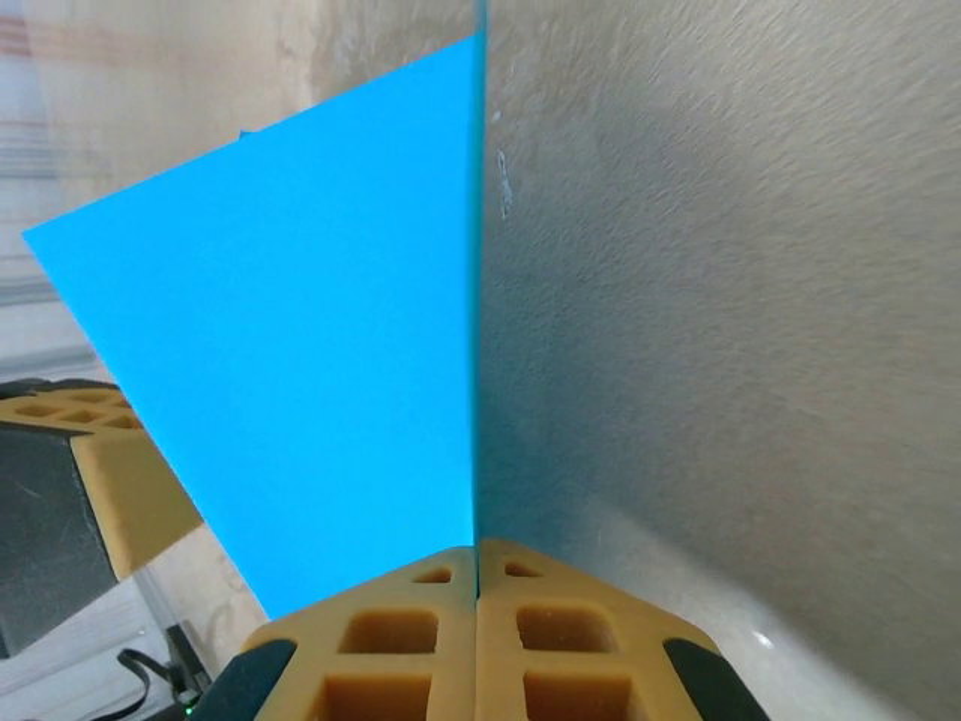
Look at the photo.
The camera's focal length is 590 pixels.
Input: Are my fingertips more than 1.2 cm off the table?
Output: Yes.
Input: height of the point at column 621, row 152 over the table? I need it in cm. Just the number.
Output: 0.0
